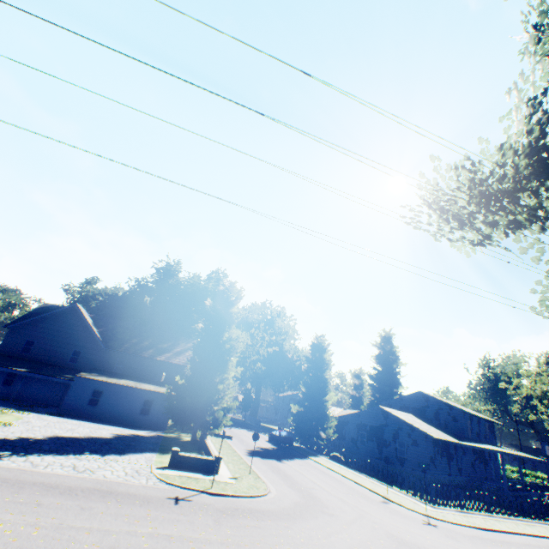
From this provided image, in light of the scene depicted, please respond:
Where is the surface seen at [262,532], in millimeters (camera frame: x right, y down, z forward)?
(-419, 9325, 9930)

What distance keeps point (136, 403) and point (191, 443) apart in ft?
27.5

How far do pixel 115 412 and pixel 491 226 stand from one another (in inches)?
1320

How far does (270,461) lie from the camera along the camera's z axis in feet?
76.2

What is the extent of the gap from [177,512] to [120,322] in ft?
115

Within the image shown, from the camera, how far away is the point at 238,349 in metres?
29.0

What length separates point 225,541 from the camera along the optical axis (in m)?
8.76

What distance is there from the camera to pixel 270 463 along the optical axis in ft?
73.9

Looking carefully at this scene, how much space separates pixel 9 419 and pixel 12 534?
57.8 feet

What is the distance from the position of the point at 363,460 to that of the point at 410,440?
661 cm

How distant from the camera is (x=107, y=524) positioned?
8.36m

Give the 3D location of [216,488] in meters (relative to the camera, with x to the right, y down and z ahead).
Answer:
(-2.82, 10.42, 13.36)

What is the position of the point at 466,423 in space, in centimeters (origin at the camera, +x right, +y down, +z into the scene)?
(2449, 1901, 3506)

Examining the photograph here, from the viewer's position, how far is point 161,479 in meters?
13.1

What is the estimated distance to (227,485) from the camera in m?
14.2

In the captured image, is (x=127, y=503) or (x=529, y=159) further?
(x=127, y=503)

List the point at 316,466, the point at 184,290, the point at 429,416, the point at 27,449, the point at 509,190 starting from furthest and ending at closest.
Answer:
the point at 184,290 > the point at 429,416 > the point at 316,466 > the point at 27,449 > the point at 509,190

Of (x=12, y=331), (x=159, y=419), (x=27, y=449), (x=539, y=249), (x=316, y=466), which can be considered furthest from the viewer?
(x=12, y=331)

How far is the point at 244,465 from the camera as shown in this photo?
64.1ft

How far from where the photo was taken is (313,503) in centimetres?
1444

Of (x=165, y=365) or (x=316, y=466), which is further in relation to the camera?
(x=165, y=365)

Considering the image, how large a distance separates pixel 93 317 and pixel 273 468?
3200 centimetres

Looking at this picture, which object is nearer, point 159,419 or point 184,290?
point 159,419
